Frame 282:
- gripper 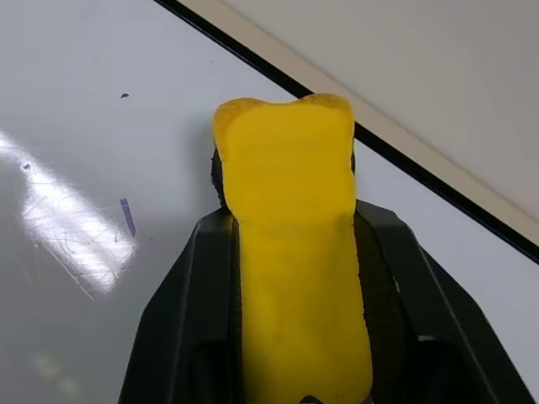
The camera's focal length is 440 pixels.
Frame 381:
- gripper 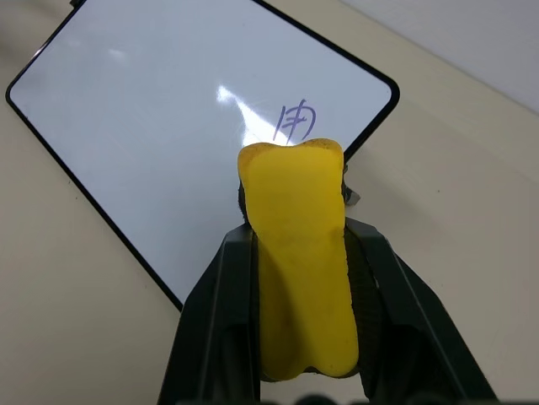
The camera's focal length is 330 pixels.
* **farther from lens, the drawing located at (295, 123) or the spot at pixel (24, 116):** the spot at pixel (24, 116)
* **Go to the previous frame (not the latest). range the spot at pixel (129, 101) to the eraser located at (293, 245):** 5.9 centimeters
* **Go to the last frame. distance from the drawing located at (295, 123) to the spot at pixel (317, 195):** 12.5 centimeters
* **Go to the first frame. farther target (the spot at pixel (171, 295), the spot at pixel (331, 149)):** the spot at pixel (331, 149)
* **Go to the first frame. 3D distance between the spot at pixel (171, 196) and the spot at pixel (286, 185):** 3.3 centimeters
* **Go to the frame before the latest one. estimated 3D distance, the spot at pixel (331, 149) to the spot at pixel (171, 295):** 4.7 centimeters
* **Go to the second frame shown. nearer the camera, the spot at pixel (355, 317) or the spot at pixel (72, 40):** the spot at pixel (355, 317)
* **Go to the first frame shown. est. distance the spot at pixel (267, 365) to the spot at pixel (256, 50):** 8.5 centimeters
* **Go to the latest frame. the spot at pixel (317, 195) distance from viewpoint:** 8.9 centimeters
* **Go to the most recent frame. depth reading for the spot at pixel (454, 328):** 6.2 centimeters
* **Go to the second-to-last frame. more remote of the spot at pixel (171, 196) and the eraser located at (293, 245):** the spot at pixel (171, 196)
